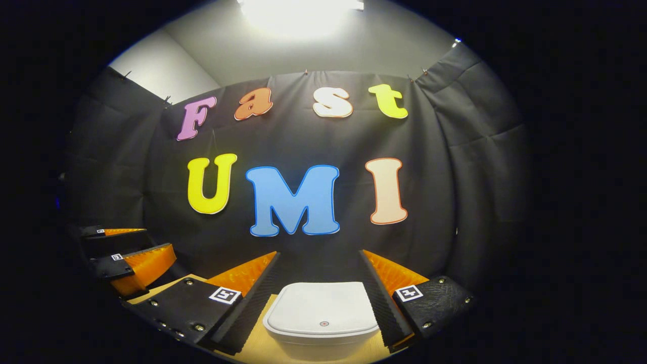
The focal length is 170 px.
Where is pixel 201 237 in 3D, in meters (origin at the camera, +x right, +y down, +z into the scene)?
(-0.526, 0.256, 0.529)

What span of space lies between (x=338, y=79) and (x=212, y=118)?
0.719m

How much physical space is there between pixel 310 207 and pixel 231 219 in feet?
1.058

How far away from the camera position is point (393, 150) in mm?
660

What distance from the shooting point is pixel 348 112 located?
2.229ft

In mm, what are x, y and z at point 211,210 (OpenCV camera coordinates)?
(-455, 114, 551)

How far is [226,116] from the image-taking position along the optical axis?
629 mm

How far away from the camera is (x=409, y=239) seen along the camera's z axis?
60.2cm

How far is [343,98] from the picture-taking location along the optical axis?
690 millimetres

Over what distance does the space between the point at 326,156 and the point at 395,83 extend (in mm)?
709

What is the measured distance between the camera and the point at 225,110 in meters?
0.633

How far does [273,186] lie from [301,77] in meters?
0.705

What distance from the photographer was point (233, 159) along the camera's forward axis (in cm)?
59.5

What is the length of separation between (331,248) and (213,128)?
814 mm

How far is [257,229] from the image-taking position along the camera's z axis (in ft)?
1.814

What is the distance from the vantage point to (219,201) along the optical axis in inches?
22.02

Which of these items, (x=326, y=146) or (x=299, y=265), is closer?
(x=299, y=265)

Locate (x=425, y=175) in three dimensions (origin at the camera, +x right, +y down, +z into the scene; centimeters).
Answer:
(48.6, -5.6, 63.8)

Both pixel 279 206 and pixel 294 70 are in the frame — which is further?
pixel 294 70

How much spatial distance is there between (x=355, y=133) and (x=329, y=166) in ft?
0.691
